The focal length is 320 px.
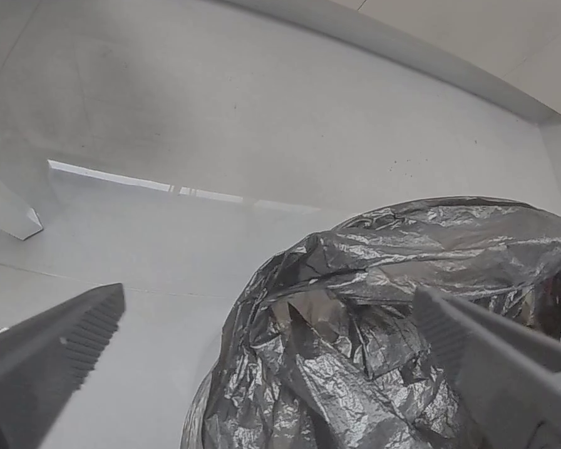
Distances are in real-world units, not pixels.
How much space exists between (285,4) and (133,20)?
25.8 centimetres

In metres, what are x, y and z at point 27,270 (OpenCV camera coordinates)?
(-0.255, 0.063, 0.284)

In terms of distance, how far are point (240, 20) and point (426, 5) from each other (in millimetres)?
306

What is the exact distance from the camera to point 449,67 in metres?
0.605

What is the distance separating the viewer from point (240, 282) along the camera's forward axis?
37.7cm

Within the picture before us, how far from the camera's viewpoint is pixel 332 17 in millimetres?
486

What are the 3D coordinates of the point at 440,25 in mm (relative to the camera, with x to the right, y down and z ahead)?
(273, -309, 432)

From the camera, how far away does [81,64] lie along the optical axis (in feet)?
1.117

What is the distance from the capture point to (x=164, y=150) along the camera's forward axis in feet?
1.212

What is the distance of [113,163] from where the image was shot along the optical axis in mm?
342

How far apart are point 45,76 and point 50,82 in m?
0.013

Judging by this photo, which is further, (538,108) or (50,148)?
(538,108)

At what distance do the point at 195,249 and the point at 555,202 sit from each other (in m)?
0.936

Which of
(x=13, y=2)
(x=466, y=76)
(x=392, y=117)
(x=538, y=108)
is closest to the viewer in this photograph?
(x=13, y=2)

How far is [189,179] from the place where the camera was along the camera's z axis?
37.6 cm

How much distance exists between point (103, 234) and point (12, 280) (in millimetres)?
108

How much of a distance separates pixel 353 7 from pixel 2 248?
55.6cm

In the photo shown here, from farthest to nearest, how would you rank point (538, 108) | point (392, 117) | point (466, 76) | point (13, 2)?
point (538, 108) → point (466, 76) → point (392, 117) → point (13, 2)

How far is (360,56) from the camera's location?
1.817 ft

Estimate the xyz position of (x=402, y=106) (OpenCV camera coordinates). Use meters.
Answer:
(0.238, -0.215, 0.566)

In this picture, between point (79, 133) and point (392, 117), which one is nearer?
point (79, 133)

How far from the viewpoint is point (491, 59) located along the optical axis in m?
0.498

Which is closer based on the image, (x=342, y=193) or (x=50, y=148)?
(x=50, y=148)
